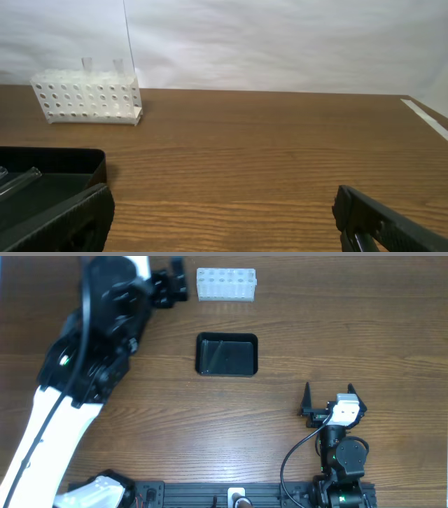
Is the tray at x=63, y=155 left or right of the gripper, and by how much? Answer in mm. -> Left: 240 millimeters
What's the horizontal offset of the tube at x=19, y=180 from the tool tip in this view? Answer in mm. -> Left: 293 millimeters
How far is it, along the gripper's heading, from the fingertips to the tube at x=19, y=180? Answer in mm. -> 136 millimeters
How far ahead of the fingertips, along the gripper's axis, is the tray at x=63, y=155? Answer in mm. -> 165 millimeters
